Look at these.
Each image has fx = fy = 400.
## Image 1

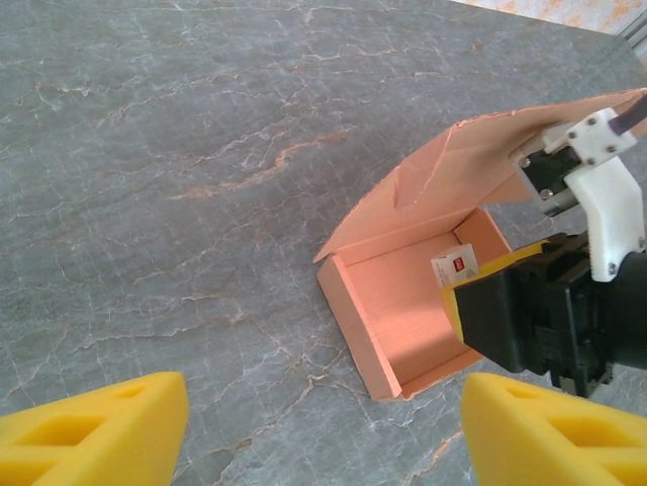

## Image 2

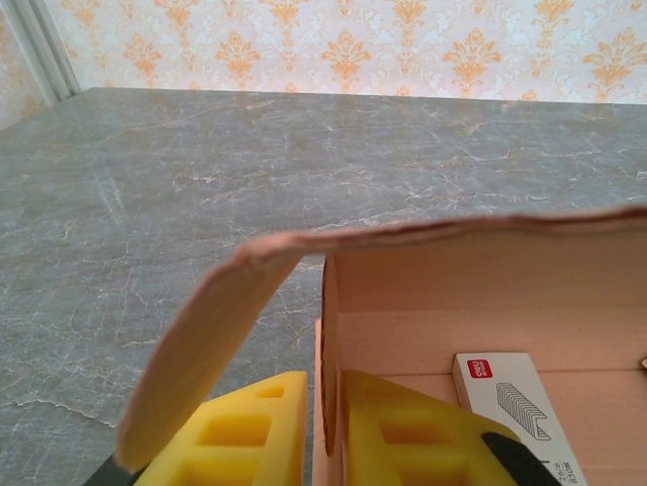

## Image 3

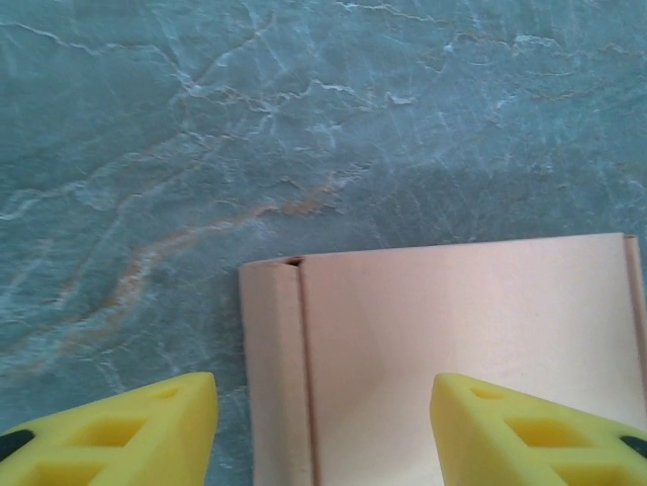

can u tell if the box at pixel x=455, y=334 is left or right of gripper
Right
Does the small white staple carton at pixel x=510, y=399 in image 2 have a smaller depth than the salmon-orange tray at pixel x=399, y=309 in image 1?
Yep
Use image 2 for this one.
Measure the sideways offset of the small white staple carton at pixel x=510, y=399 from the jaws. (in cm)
Right by 7.1cm
